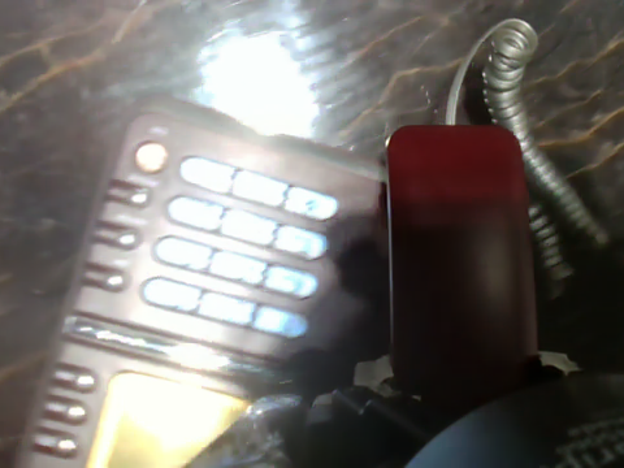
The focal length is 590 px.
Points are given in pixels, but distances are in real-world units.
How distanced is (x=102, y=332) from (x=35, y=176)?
0.297 feet

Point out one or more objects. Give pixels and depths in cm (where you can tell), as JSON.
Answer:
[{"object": "dark red handset", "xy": [459, 260]}, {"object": "yellowish display", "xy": [172, 416], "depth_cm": 25.1}]

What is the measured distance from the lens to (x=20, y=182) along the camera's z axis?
0.293m

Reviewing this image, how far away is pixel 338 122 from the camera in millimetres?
292

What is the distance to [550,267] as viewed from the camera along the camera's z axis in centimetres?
30.2

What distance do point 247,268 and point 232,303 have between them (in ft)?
0.054

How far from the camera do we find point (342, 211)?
0.266 meters

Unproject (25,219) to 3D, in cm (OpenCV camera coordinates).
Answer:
(-13.7, -0.7, 29.4)

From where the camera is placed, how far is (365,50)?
289mm

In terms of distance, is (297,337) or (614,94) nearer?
(297,337)

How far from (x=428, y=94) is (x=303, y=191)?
84 mm

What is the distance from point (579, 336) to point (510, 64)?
0.147 m

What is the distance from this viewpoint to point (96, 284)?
10.02 inches

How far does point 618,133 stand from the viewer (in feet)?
0.971

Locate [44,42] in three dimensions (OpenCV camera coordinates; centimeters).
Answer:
(-12.4, -8.9, 28.6)

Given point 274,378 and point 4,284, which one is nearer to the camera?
point 274,378

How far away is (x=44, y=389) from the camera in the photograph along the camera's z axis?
0.249 m
